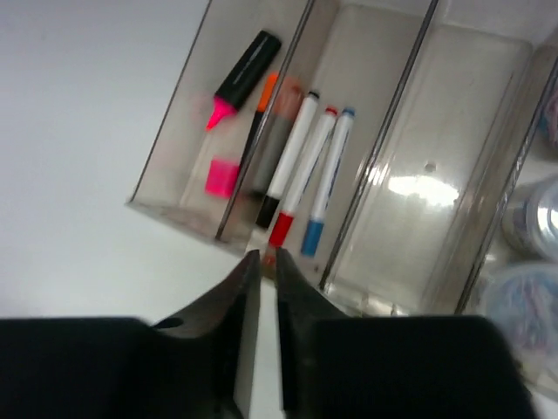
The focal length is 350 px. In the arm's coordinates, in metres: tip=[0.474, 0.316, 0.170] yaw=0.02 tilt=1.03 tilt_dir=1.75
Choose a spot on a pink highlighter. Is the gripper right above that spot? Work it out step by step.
Pink highlighter: pixel (229, 98)
Where the gripper would land: (318, 257)
Error right in the image ≈ -0.068 m
Error up in the image ≈ 0.134 m
Image right, in the arm's axes = (cos(yaw), sin(yaw)) = (cos(0.02), sin(0.02)) = (1.000, 0.020)
Image up, in the arm's axes = (-sin(yaw), cos(yaw)) = (-0.020, 1.000)
Move = error right × image right + error up × image up = -0.068 × (1.000, 0.020) + 0.134 × (-0.020, 1.000) = (-0.071, 0.133) m
Goal = tip + move = (0.474, 0.316) + (-0.071, 0.133) = (0.403, 0.449) m
Length of the move = √((-0.071)² + 0.133²) = 0.151 m
Lined up (within 0.02 m)? 0.151 ≥ 0.02, so no
